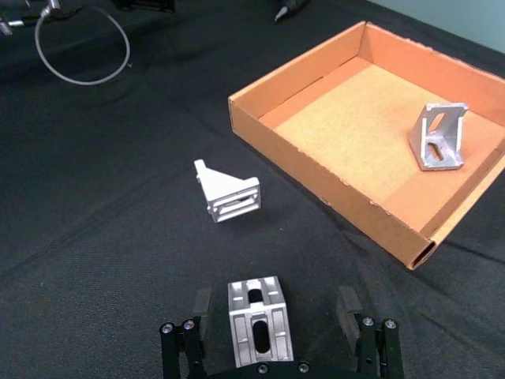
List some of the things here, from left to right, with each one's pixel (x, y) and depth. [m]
1. silver metal bracket: [227, 197], 0.227 m
2. silver metal bracket: [258, 315], 0.178 m
3. brown cardboard box: [338, 118], 0.314 m
4. silver metal bracket: [438, 149], 0.277 m

